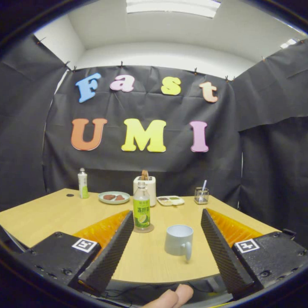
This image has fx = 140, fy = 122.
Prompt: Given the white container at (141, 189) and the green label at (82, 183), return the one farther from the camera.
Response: The farther one is the green label.

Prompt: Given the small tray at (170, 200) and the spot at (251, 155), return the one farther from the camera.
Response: The farther one is the spot at (251, 155).

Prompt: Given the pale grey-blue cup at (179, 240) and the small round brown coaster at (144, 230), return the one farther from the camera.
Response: The farther one is the small round brown coaster.

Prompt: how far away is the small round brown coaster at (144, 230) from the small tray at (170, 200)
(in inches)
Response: 14.9in or so.

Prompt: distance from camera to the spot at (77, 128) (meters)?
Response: Approximately 1.012m.

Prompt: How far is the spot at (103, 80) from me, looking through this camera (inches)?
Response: I'd say 43.0in.

